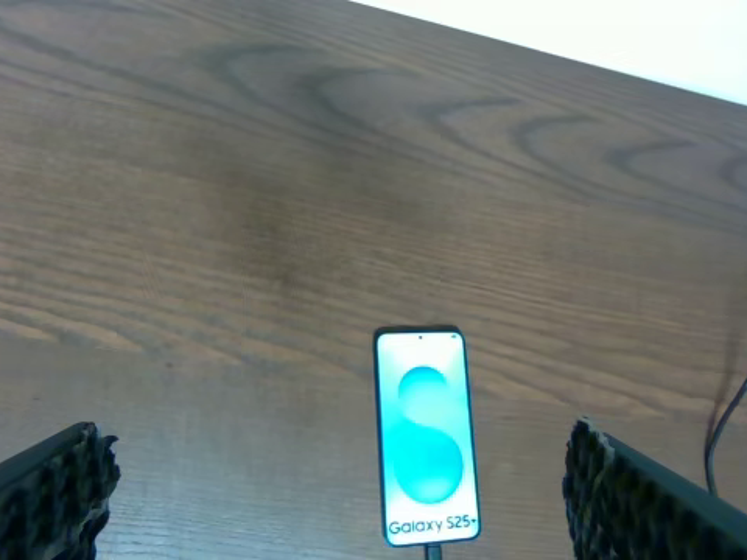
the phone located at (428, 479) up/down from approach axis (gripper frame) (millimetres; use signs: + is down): +230
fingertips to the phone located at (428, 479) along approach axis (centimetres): 20.5
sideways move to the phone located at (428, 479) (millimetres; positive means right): +63
